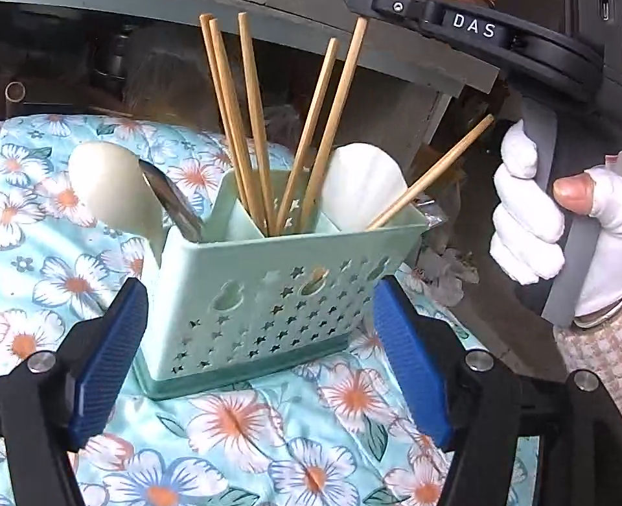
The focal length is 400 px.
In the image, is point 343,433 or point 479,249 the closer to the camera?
point 343,433

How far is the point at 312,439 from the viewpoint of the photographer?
0.862ft

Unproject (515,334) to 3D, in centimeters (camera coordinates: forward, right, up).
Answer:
(146.4, 83.9, -36.1)

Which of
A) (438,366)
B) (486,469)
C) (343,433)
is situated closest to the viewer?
(486,469)

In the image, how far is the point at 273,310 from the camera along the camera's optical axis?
0.786 feet

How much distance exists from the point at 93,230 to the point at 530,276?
32.6 centimetres

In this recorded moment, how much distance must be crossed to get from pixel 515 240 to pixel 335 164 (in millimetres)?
124

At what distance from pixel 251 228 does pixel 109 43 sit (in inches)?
29.12

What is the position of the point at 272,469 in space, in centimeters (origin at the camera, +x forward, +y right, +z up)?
(22.8, -2.0, -14.0)

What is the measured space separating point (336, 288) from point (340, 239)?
52mm

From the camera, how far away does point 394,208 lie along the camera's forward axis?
9.38 inches

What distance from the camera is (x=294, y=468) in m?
0.235

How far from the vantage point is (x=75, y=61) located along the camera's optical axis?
2.156ft

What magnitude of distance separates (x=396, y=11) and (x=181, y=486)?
0.276 m

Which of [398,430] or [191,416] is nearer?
[191,416]

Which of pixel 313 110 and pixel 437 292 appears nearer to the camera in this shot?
pixel 313 110

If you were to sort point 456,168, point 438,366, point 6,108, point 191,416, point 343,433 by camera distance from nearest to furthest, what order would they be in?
1. point 438,366
2. point 191,416
3. point 343,433
4. point 6,108
5. point 456,168

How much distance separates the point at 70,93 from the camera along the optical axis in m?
0.547

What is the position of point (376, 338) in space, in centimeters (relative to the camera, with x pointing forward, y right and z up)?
(36.7, 6.2, -8.1)

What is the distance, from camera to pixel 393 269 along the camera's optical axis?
0.297 metres

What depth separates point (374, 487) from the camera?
0.245 m

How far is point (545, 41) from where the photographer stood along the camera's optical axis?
0.382 feet

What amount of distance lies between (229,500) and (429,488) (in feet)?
0.490
